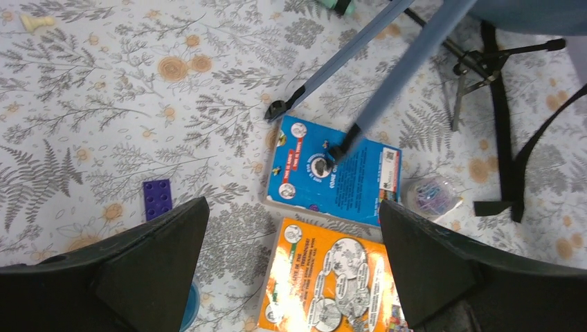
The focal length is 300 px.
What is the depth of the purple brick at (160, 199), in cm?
35.6
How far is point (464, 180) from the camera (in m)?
0.517
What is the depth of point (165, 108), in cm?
40.6
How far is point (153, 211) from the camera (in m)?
0.363
